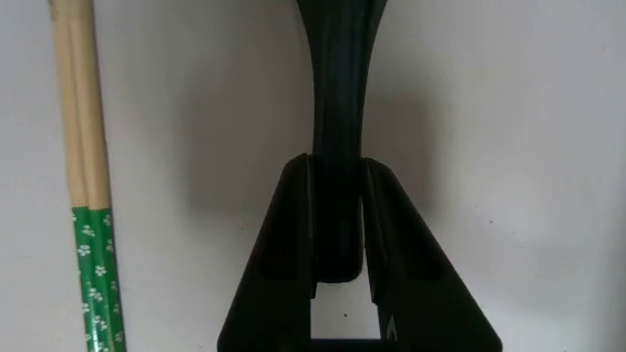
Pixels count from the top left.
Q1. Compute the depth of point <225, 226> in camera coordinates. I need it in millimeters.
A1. 156 mm

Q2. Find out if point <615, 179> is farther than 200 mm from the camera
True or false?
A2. false

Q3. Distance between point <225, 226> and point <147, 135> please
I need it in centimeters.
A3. 5.0 cm

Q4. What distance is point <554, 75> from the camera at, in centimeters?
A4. 13.9 cm

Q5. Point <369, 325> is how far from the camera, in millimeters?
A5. 141 mm

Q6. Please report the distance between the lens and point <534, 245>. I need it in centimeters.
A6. 15.0 cm

